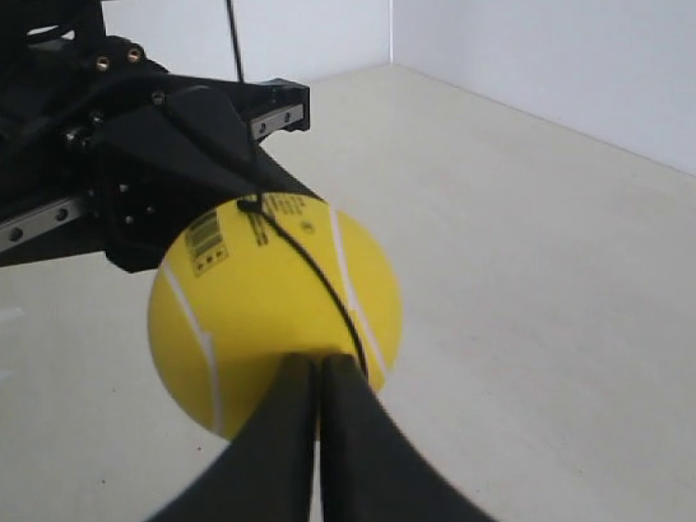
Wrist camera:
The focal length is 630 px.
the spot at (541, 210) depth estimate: 0.556 meters.
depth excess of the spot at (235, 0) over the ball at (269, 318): 0.663 meters.
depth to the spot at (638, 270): 0.471 meters.
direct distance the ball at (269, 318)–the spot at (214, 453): 0.258 meters.
